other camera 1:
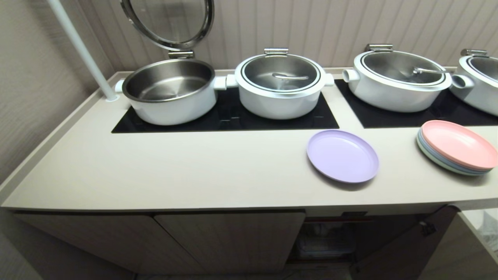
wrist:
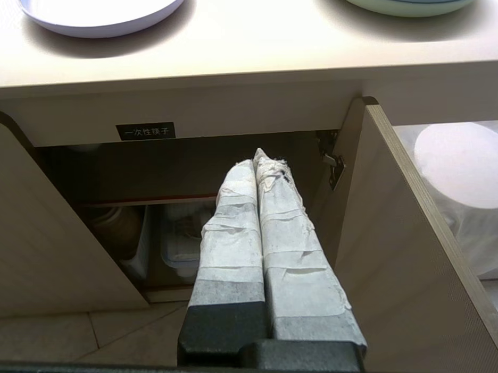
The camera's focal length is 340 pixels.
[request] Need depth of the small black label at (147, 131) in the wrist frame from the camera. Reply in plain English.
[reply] The small black label at (147, 131) in the wrist frame is at a depth of 414mm.
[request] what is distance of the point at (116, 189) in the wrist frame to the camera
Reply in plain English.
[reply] The range from the camera to the point at (116, 189) in the wrist frame is 753mm.
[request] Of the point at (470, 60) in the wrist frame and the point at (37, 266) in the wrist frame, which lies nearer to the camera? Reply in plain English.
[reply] Weighing the point at (470, 60) in the wrist frame against the point at (37, 266) in the wrist frame for camera distance, the nearer is the point at (470, 60) in the wrist frame.
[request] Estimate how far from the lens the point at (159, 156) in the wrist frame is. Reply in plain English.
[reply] The distance between the lens and the point at (159, 156) in the wrist frame is 813mm.
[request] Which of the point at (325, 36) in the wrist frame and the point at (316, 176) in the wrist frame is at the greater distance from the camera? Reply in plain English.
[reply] Measured from the camera, the farther of the point at (325, 36) in the wrist frame and the point at (316, 176) in the wrist frame is the point at (316, 176) in the wrist frame.
